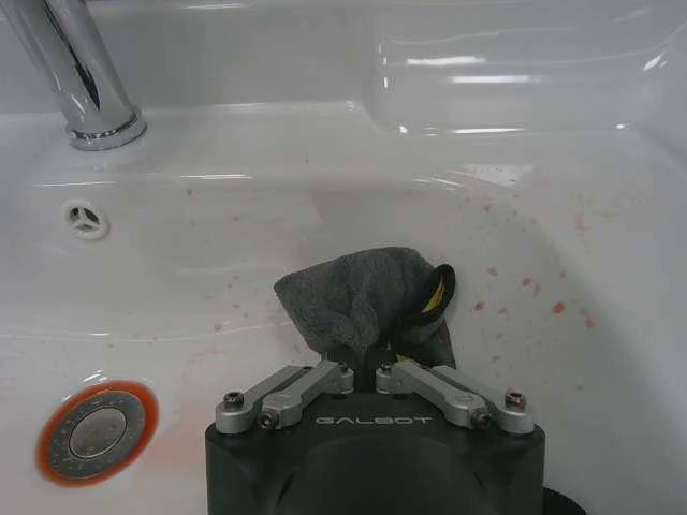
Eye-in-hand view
Operator: Compute the depth of pixel (x=139, y=306) in camera coordinates. No need to be exact. Reply in plain English.
Robot: The camera depth at pixel (x=139, y=306) is 286 millimeters.
Operator: Camera distance of pixel (x=459, y=384)? No need to be exact. Reply in plain English.
Robot: The z-distance from the camera to pixel (x=459, y=384) is 139 millimeters.
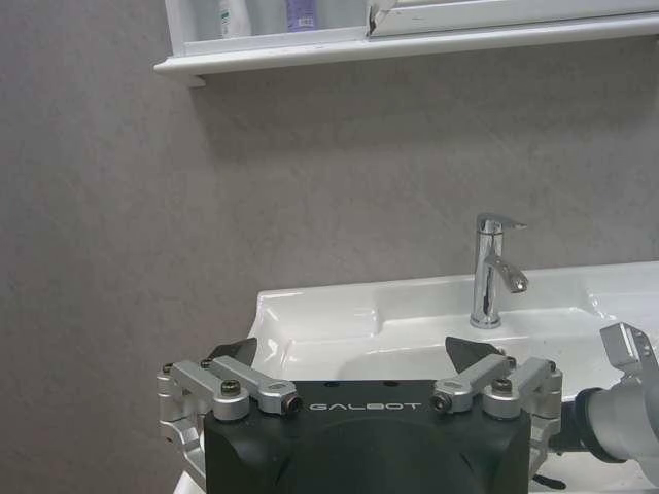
Operator: Compute the depth of pixel (x=363, y=49) in camera coordinates. No need to be exact. Reply in plain English.
Robot: The camera depth at pixel (x=363, y=49) is 544 millimeters.
Operator: Camera distance of pixel (x=395, y=74)? No need to be exact. Reply in plain English.
Robot: The z-distance from the camera to pixel (x=395, y=74) is 656 millimeters.
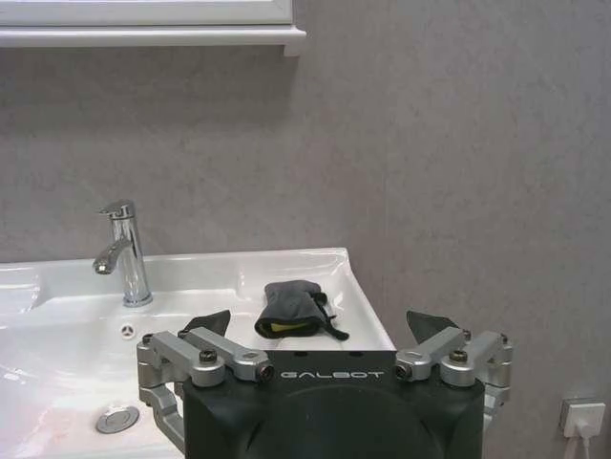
Operator: Compute the depth of pixel (x=600, y=115) in camera coordinates. No need to be exact. Reply in plain English.
Robot: The camera depth at pixel (x=600, y=115) is 736 millimeters.
Operator: Camera distance of pixel (x=608, y=138)? No need to be exact. Reply in plain English.
Robot: The z-distance from the camera to pixel (x=608, y=138) is 748 millimeters.
